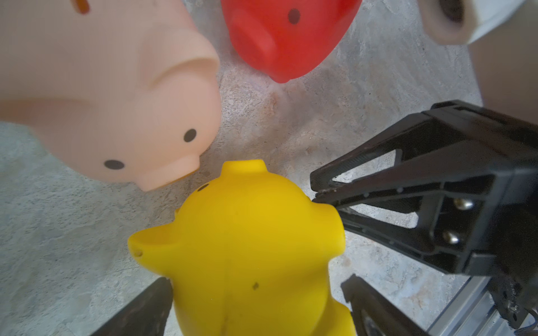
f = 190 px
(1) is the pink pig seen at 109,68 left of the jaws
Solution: Yes.
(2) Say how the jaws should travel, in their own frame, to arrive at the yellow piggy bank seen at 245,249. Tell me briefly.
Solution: 7 millimetres left, 27 millimetres up and 5 millimetres back, gripper frame.
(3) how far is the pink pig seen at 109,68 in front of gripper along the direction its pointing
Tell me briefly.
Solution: Looks like 19 millimetres.
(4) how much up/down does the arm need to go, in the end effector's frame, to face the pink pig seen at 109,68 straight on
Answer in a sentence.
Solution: You need 90 millimetres up.
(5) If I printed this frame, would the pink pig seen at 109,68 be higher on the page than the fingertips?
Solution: Yes.
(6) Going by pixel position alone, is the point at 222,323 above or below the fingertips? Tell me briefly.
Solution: The point at 222,323 appears below the fingertips in the photo.
